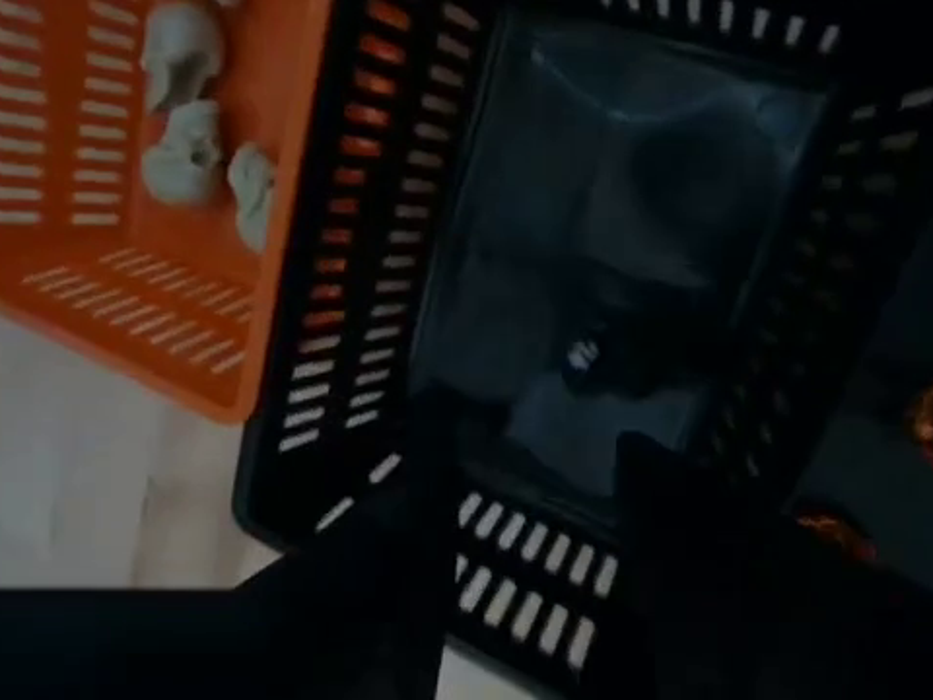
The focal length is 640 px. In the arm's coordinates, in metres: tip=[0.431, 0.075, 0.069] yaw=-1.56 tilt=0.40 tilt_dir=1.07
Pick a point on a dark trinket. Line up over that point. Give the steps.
Dark trinket: pixel (595, 341)
Spot straight below the gripper: (599, 383)
Offset right in the image ≈ -0.001 m
Offset up in the image ≈ 0.012 m
Image right, in the arm's axes = (cos(yaw), sin(yaw)) = (cos(-1.56), sin(-1.56)) = (0.011, -1.000)
Image up, in the arm's axes = (-sin(yaw), cos(yaw)) = (1.000, 0.011)
Move = offset right × image right + offset up × image up = -0.001 × (0.011, -1.000) + 0.012 × (1.000, 0.011) = (0.012, 0.001) m
New position = tip + move = (0.431, 0.075) + (0.012, 0.001) = (0.443, 0.076) m
Length of the move = √(0.012² + 0.001²) = 0.012 m
Lined up to begin with (within 0.02 m)? 0.012 < 0.02, so yes
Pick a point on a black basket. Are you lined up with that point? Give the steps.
Black basket: pixel (626, 273)
Spot straight below the gripper: (599, 383)
Offset right in the image ≈ 0.006 m
Offset up in the image ≈ 0.030 m
Image right, in the arm's axes = (cos(yaw), sin(yaw)) = (cos(-1.56), sin(-1.56)) = (0.011, -1.000)
Image up, in the arm's axes = (-sin(yaw), cos(yaw)) = (1.000, 0.011)
Move = offset right × image right + offset up × image up = 0.006 × (0.011, -1.000) + 0.030 × (1.000, 0.011) = (0.030, -0.006) m
New position = tip + move = (0.431, 0.075) + (0.030, -0.006) = (0.461, 0.069) m
Length of the move = √(0.030² + (-0.006)²) = 0.031 m
Lined up (within 0.02 m)? 0.031 ≥ 0.02, so no
